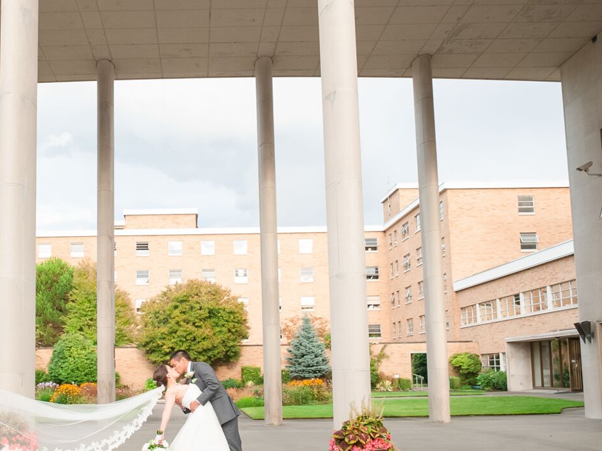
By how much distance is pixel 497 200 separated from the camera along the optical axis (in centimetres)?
6380

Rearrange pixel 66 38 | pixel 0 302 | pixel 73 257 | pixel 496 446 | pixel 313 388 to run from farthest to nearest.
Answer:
1. pixel 73 257
2. pixel 313 388
3. pixel 66 38
4. pixel 496 446
5. pixel 0 302

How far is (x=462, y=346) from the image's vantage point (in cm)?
5603

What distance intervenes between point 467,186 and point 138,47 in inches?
1702

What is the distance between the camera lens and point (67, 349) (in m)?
42.6

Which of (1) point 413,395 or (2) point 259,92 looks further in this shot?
(1) point 413,395

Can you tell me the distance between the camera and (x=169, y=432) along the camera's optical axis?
65.3ft

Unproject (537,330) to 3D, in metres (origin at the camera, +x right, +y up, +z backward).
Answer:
(13.08, -5.92, -48.37)

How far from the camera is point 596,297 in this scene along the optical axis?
83.7 feet

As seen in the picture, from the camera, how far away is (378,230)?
77.1 metres

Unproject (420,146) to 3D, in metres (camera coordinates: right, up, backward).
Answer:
(3.56, 2.41, -25.92)

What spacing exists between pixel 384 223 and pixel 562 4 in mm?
58121

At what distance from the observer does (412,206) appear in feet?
221

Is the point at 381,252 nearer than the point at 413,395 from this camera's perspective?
No

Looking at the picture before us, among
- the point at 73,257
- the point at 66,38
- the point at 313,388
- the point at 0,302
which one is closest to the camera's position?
the point at 0,302

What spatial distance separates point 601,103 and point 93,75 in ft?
50.0

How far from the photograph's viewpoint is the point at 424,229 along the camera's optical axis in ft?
81.7

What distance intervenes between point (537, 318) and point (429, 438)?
31.8 metres

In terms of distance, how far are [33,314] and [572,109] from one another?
1995 cm

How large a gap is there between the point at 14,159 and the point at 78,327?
4939 centimetres

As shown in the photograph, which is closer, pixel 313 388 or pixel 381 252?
pixel 313 388

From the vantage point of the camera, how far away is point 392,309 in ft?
245

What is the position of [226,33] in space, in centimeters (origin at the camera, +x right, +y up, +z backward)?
(-216, 552, -2349)
